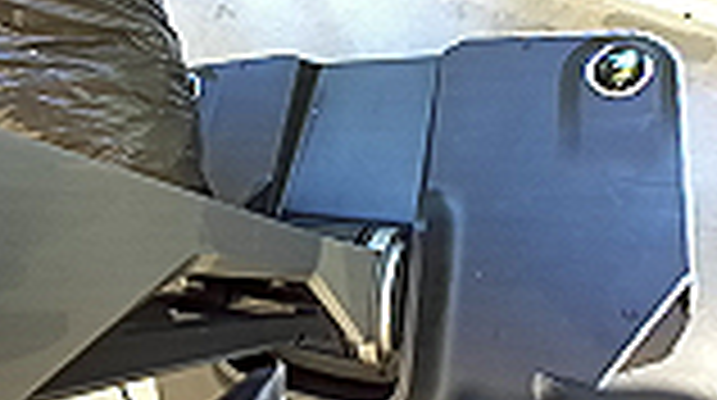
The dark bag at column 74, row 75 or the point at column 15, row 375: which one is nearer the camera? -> the point at column 15, row 375
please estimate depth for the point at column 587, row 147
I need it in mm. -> 399 millimeters
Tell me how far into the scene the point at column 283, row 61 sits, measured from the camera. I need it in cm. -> 57.0 centimeters
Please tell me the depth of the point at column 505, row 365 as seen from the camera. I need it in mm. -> 371 millimeters
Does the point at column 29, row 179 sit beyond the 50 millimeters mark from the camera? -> yes
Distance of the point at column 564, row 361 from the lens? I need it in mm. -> 361 millimeters
